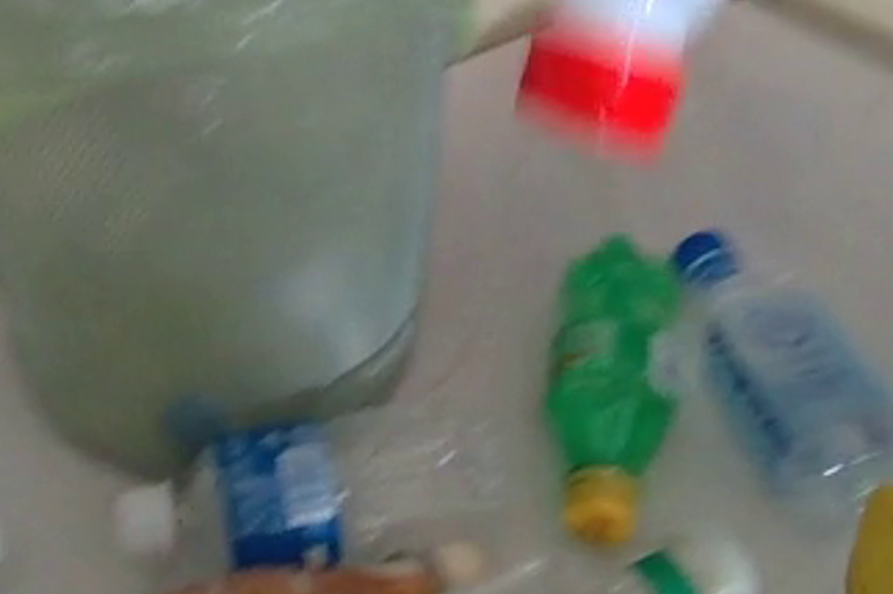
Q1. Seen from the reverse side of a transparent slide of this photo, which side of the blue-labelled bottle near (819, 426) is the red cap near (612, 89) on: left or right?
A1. right

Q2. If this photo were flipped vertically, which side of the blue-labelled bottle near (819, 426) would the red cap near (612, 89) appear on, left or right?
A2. left

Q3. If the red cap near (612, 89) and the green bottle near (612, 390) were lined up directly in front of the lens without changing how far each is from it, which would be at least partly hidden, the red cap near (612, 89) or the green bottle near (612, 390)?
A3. the green bottle

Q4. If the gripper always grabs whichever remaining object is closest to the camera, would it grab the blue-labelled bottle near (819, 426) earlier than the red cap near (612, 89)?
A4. no

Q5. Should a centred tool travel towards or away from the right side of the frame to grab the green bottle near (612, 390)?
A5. towards

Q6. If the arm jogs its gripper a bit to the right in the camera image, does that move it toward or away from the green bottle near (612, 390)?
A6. toward

